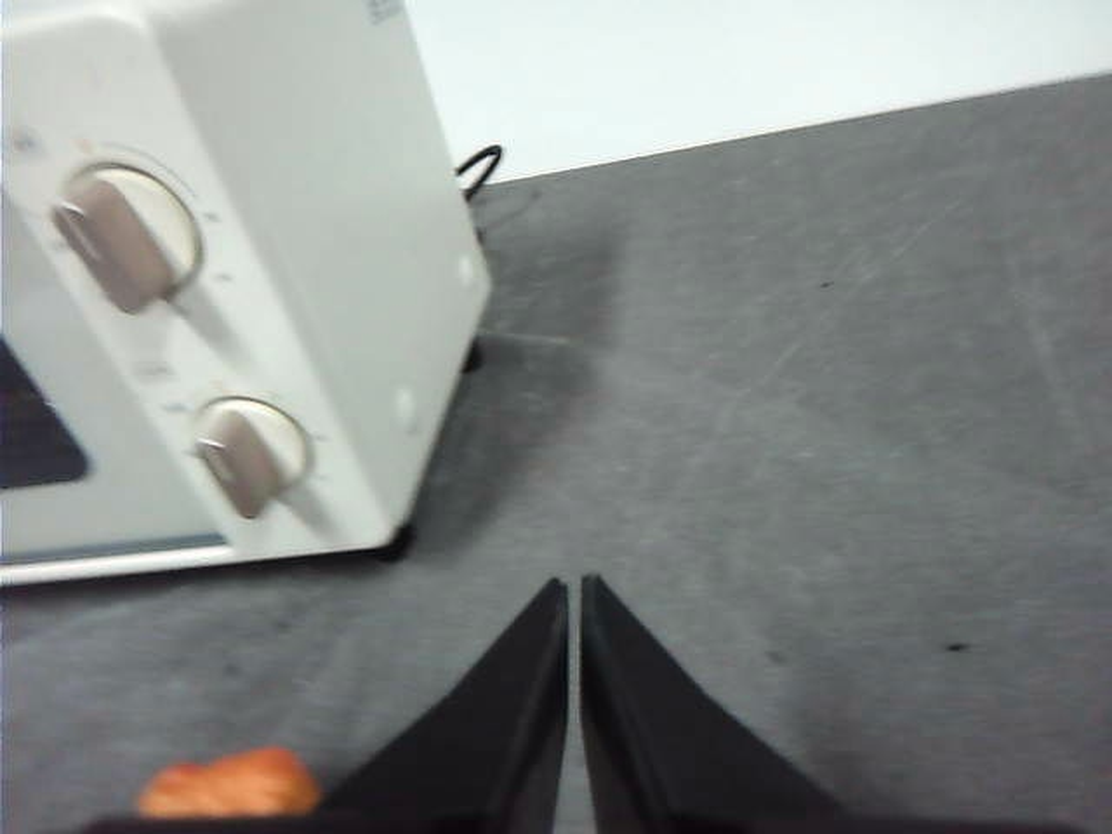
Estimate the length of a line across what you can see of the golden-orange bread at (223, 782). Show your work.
True size: about 4.5 cm
Edges: (148, 783), (313, 781)
Apparent size = sqrt((313 - 148)^2 + (783 - 781)^2) = 165 px
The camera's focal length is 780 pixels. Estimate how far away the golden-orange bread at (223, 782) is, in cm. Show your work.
Depth = focal length * true size / apparent size = 780 * 4.5 / 165 = 21.3 cm
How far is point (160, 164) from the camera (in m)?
0.205
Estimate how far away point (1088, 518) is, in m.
0.259
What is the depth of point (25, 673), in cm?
30.9
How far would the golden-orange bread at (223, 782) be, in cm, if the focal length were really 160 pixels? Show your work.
Depth = focal length * true size / apparent size = 160 * 4.5 / 165 = 4.4 cm
